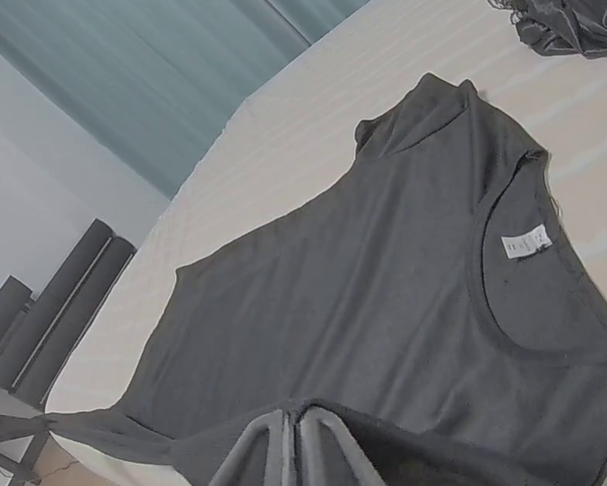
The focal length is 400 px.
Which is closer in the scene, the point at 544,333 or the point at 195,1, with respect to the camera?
the point at 544,333

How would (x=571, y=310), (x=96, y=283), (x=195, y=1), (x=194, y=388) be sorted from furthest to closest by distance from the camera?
(x=96, y=283) → (x=195, y=1) → (x=194, y=388) → (x=571, y=310)

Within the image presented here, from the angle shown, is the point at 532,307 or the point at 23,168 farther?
the point at 23,168

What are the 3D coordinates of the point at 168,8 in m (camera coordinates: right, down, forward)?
(-0.653, -1.134, 1.704)

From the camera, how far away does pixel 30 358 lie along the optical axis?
76.89 inches

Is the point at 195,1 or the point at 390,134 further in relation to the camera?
the point at 195,1

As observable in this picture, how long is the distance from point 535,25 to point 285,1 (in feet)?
4.938

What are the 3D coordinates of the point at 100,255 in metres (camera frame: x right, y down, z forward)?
(-1.282, 0.092, 2.376)

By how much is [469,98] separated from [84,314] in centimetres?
240.1

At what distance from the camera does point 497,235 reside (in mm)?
287

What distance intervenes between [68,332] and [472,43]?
7.887 ft

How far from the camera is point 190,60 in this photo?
1910mm

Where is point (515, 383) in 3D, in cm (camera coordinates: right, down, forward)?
(12.0, 8.0, 20.9)

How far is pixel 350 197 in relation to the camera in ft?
1.541

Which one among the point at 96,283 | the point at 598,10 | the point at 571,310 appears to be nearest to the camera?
the point at 571,310

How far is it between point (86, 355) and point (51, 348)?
58.36 inches

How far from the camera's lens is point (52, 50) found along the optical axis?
6.558 feet

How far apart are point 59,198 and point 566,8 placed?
2.710 metres

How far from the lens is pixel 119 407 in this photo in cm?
55.7

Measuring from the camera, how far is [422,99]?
46.8cm

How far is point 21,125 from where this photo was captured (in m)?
2.160

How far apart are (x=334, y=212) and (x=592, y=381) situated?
0.335 m

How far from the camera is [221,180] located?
1019mm
